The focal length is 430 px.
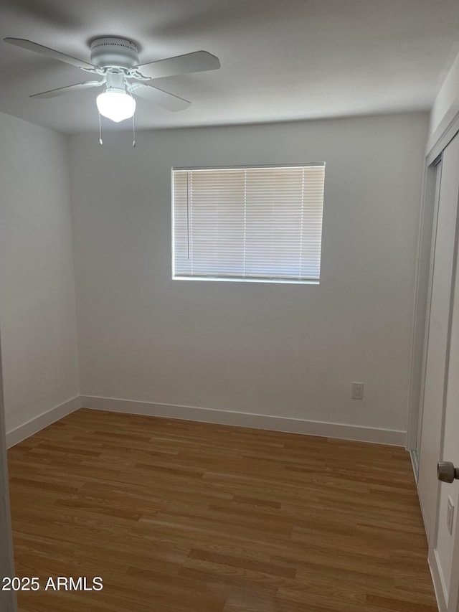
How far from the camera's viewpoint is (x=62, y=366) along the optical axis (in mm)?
3916

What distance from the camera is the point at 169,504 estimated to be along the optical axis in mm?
2611

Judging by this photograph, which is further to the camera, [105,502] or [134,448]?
[134,448]

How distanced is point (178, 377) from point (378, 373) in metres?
1.70

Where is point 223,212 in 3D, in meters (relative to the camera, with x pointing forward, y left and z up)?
(3.65, 0.05, 0.79)

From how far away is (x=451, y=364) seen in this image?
1900mm

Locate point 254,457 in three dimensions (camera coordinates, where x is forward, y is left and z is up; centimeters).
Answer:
(319, -19, -112)

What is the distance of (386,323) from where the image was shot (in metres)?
3.32

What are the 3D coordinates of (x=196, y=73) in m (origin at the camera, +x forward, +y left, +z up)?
(2.30, 0.17, 1.24)

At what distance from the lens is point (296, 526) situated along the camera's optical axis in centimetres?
241

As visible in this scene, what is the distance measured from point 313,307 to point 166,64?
215 cm

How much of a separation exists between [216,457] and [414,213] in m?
2.31

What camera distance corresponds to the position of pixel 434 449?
2.21 m

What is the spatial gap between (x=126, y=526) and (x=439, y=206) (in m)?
2.58

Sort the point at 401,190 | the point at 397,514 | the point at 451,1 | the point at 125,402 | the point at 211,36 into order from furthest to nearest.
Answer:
the point at 125,402
the point at 401,190
the point at 397,514
the point at 211,36
the point at 451,1

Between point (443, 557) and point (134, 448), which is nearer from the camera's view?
point (443, 557)

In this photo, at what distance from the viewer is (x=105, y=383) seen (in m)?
4.10

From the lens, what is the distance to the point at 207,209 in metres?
3.69

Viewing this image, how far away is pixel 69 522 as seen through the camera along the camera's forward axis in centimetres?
243

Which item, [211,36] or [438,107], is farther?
[438,107]

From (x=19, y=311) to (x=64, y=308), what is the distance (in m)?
0.56

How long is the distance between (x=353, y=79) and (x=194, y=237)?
1.82 meters

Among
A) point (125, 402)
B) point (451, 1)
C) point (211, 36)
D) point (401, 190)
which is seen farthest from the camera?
point (125, 402)
